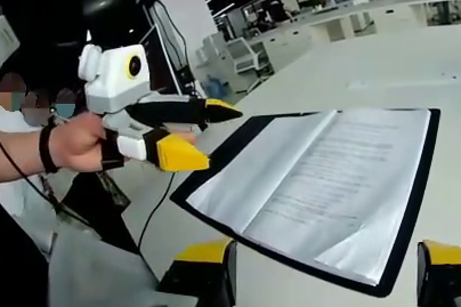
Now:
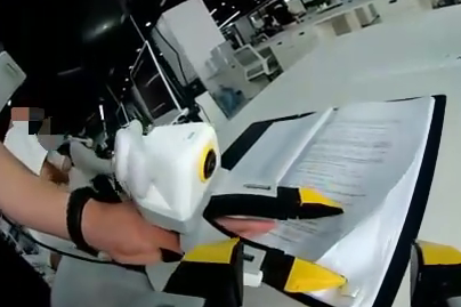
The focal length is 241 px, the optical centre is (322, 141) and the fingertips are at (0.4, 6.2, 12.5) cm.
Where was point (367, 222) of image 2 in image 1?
[371, 210]
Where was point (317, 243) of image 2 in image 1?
[326, 227]
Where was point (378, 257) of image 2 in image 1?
[382, 239]
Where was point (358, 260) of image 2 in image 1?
[363, 245]
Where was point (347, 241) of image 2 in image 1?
[352, 227]
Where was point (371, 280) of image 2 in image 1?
[375, 258]
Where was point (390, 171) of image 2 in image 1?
[392, 169]
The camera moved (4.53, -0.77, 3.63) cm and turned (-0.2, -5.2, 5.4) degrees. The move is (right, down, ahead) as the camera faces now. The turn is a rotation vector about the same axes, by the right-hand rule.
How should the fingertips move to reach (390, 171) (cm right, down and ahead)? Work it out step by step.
In image 1: (392, 169)
Lens distortion: small
Without the rotation = (392, 169) rotated by (0.2, 5.2, -5.4) degrees = (419, 161)
Parallax in x = 419 − 390 = 29 px
Pixels from centre = 419 − 322 = 97 px
Depth = (focal length × move right − pixels from centre × move ahead) / parallax = (241 × 4.53 − 97 × 3.63) / 29 = (1091.73 − 352.11) / 29 = 739.62 / 29 = 25.5 cm
Right of the camera ≈ 7.5 cm
Down from the camera ≈ 3.3 cm
Offset = (right, down, depth) − fingertips = (7.5, 3.3, 25.5) − (0.4, 6.2, 12.5) = (7.1, -2.9, 13.0) cm
Would the fingertips close on that exact spot? no
